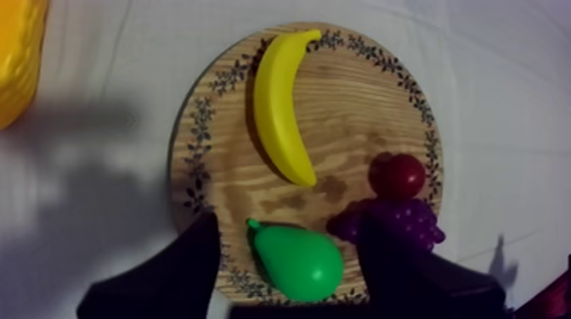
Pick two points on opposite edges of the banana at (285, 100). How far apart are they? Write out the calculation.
Physical span ≈ 13.3 cm
Endpoints: (283, 174), (288, 33)
Span in pixels = √((288 - 283)² + (174 - 33)²) = 141 px
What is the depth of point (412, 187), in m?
0.335
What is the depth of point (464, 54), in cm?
45.2
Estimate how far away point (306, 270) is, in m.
0.268
